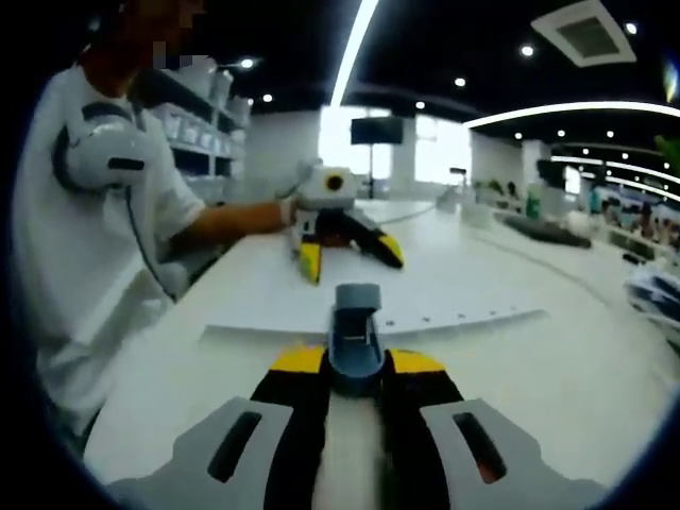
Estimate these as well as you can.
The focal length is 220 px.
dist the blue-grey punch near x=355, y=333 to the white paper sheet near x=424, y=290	0.118 meters
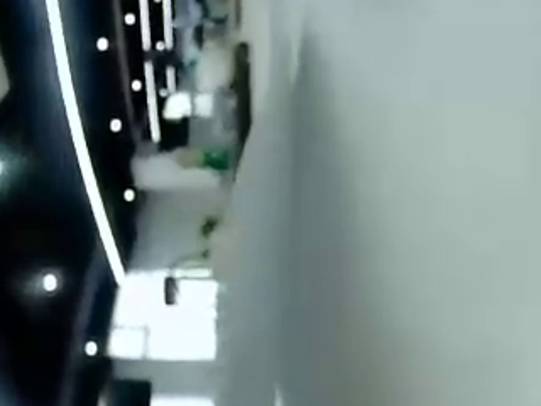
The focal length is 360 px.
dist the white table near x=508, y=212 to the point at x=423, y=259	0.029 meters
